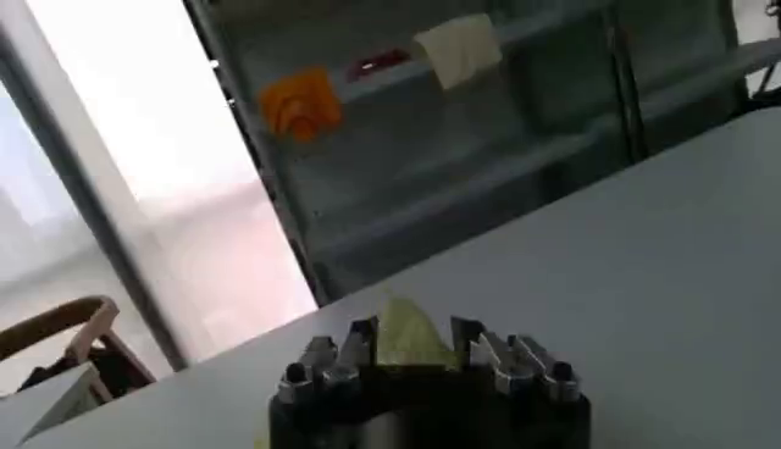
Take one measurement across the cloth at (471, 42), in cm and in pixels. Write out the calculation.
Actual size ≈ 19.2 cm
Edges: (431, 62), (494, 31)
Size in the image = √((494 - 431)² + (62 - 31)²) = 70 px
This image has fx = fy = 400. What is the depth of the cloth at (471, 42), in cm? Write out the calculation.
Depth = focal length · actual size / size in the image = 400 · 19.2 / 70 = 109.7 cm
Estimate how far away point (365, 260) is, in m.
1.449
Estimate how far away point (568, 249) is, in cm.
45.0
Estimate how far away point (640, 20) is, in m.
1.505
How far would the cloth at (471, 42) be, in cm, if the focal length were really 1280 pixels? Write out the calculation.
Depth = focal length · actual size / size in the image = 1280 · 19.2 / 70 = 351.1 cm
